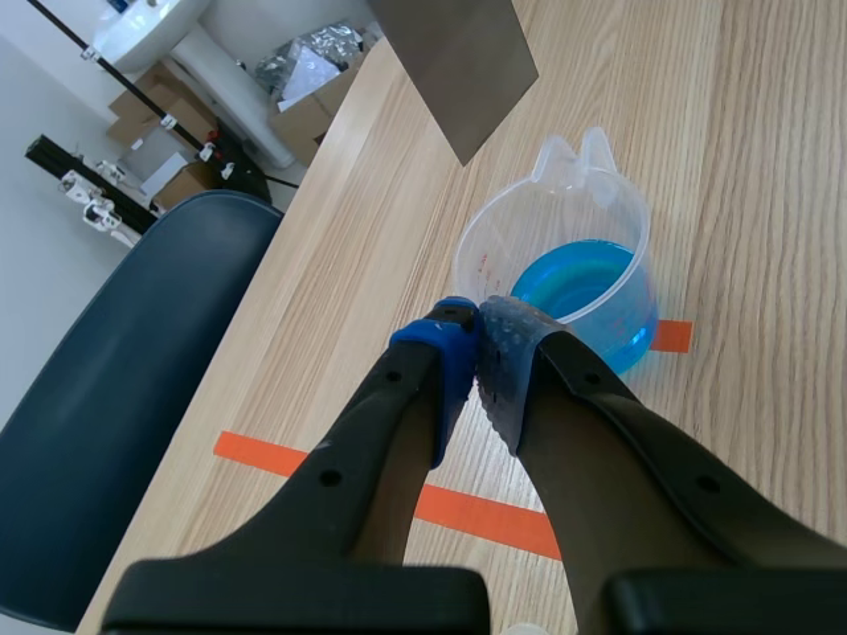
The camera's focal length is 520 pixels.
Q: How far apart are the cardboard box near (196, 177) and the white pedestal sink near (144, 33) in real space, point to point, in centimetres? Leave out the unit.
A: 50.2
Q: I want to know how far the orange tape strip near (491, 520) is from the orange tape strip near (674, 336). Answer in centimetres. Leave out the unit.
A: 13.6
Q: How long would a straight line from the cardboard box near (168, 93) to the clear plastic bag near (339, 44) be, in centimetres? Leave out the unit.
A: 71.1
